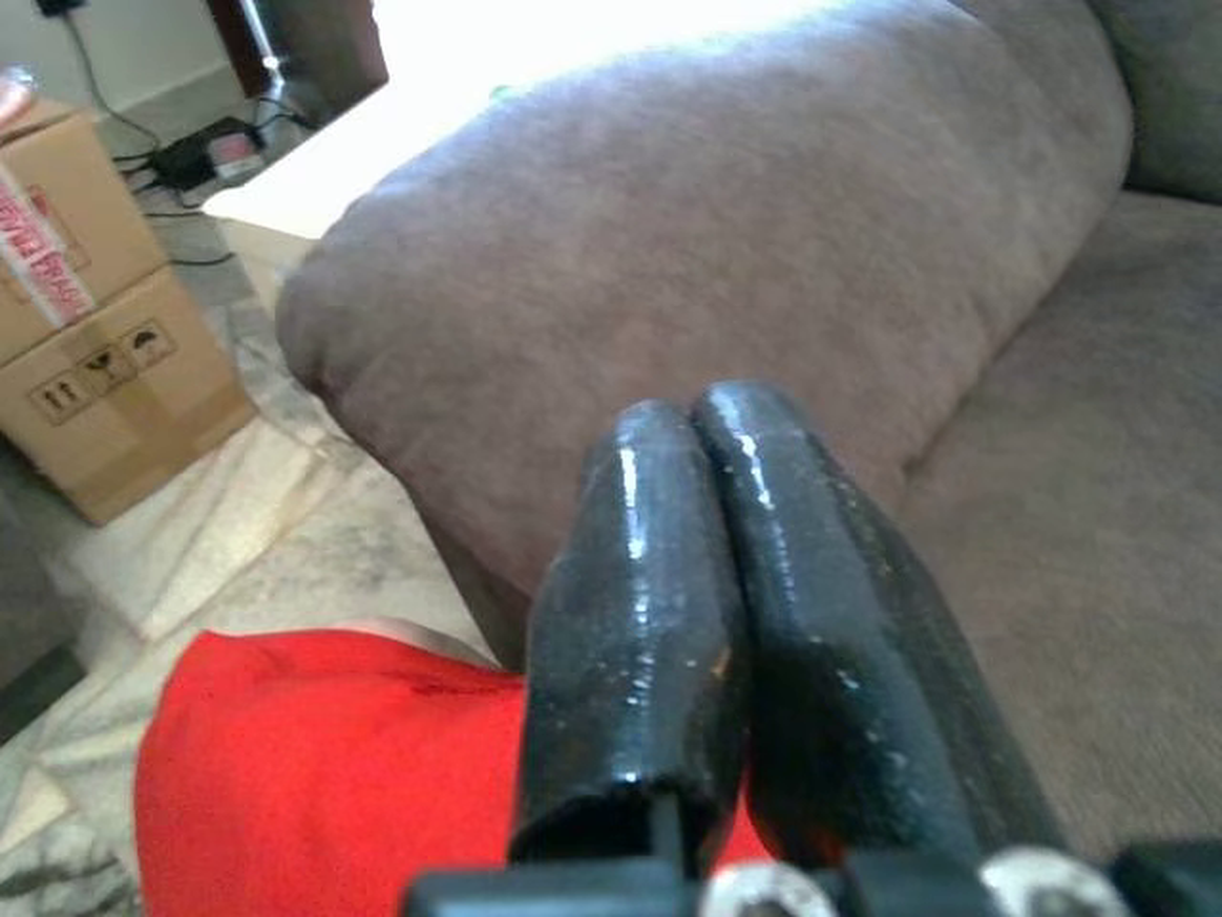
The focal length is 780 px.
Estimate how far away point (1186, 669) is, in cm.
29.5
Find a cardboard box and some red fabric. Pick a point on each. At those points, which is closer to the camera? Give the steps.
Cardboard box: at (117, 402), depth ≈ 87.4 cm
Red fabric: at (319, 765), depth ≈ 28.2 cm
Compare the depths: 28.2 < 87.4
Answer: red fabric
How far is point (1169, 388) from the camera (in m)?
0.38
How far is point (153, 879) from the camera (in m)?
0.35
